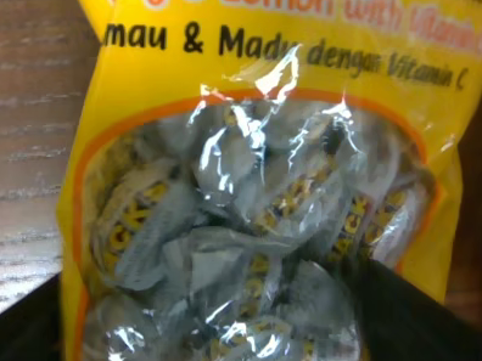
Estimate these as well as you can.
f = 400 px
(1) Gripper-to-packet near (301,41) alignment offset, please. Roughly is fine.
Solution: 15 millimeters to the right and 59 millimeters up
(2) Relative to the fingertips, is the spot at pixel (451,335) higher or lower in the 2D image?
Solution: lower
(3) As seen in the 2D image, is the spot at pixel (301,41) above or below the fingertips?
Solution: above
